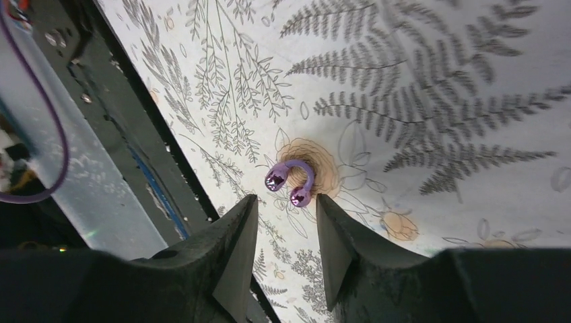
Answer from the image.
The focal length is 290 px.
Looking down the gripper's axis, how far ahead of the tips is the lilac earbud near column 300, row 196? about 0.6 in
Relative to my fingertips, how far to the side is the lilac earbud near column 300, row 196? right by 0.3 in
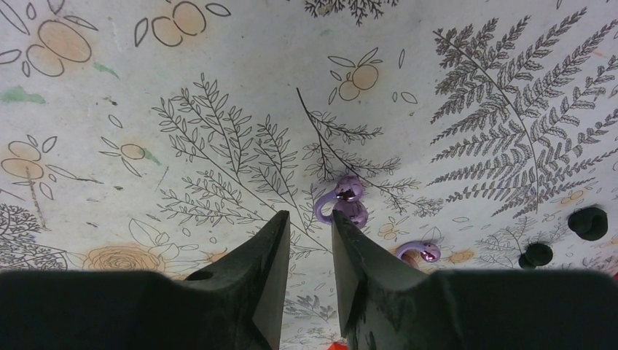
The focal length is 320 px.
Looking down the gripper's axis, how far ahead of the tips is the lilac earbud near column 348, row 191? about 0.5 in
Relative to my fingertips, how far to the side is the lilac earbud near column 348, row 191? right by 0.7 in
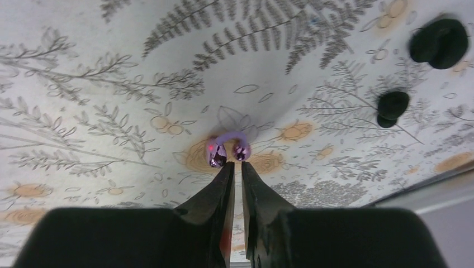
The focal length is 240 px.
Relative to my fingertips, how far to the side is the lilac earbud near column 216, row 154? left by 0.5 in
